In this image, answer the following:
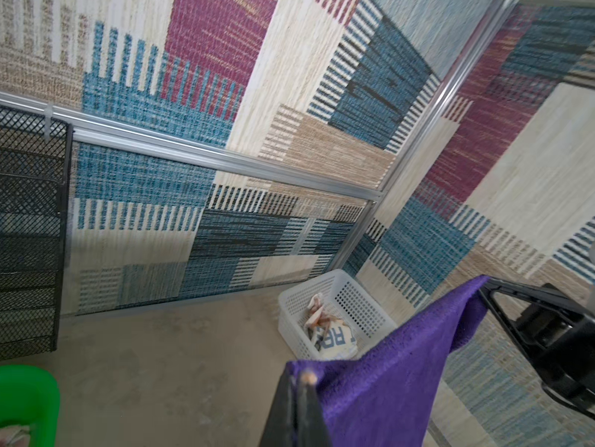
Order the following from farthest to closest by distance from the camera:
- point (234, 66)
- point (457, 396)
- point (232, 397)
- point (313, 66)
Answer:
point (457, 396)
point (232, 397)
point (313, 66)
point (234, 66)

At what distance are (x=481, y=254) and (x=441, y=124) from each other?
1.157 feet

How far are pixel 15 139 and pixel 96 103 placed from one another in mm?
99

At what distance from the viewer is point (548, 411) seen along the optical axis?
21.73 inches

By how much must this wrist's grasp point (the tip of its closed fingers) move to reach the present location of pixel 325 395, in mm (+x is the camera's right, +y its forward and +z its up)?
(13, 9, -18)

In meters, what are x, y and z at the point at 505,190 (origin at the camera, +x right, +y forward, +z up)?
(0.504, 0.607, 0.076)

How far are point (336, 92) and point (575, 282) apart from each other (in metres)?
0.616

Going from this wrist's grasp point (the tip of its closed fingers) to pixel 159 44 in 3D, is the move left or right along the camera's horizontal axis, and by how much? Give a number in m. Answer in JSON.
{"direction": "left", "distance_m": 0.188}

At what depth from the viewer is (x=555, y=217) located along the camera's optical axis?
1.782ft

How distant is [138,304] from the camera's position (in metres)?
0.597

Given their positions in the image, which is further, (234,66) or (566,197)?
(566,197)

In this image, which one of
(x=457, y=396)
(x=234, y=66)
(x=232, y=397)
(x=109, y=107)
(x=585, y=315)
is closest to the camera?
(x=585, y=315)

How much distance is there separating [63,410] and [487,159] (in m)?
0.983

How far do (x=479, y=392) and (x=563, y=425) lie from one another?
0.144m

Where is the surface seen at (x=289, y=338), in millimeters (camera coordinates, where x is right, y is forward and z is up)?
(-21, 658, -277)

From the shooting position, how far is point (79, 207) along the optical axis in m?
0.418

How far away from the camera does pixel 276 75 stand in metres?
0.443

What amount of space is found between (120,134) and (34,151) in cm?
9.7

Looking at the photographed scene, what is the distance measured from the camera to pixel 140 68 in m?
0.342

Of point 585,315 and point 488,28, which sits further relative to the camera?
point 488,28

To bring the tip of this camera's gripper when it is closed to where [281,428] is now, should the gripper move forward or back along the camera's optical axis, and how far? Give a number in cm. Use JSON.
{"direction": "back", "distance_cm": 3.1}

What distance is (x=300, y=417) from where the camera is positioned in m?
0.069

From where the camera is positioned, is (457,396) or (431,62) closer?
(431,62)

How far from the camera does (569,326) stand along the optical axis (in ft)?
0.766

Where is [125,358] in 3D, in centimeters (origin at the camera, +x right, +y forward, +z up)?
(-33.2, 48.7, -24.4)

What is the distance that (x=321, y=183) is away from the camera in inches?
25.69

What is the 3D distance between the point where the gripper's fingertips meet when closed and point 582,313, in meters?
0.293
